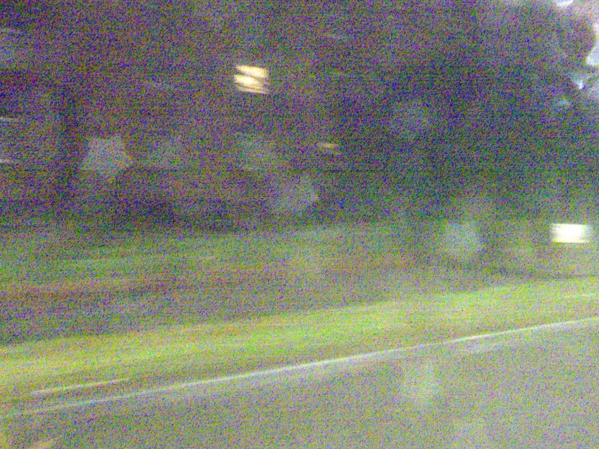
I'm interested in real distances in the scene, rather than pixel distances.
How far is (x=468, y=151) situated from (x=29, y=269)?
9361 mm

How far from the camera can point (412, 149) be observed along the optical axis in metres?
13.2

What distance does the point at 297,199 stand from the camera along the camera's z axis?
77.7ft

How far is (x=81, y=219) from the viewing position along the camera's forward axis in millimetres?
18140

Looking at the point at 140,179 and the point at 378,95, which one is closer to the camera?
the point at 378,95

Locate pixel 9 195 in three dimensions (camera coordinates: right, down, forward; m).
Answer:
(-9.23, -0.93, 19.43)

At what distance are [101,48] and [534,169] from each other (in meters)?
14.9

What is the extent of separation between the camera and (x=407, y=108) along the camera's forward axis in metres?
15.3

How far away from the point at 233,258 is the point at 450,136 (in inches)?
270

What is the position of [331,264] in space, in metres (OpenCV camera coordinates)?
(0.56, 0.63, 9.45)

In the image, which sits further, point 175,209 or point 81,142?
point 175,209

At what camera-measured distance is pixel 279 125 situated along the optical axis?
1578 cm

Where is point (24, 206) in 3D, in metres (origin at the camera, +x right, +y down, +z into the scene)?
(-8.88, -0.60, 19.66)

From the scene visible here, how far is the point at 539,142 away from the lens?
13.6m

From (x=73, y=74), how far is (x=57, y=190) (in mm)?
3805

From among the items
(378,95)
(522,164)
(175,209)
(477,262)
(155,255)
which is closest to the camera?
(155,255)

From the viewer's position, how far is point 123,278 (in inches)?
323

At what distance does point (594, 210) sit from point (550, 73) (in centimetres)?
376

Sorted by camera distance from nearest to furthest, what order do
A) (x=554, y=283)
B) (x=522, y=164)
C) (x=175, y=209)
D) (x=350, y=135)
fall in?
(x=554, y=283) < (x=522, y=164) < (x=350, y=135) < (x=175, y=209)

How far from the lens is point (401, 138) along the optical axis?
1390 cm

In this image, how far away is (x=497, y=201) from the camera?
14.0m

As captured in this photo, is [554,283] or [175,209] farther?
[175,209]

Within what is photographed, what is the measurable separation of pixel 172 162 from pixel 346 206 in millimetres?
8703
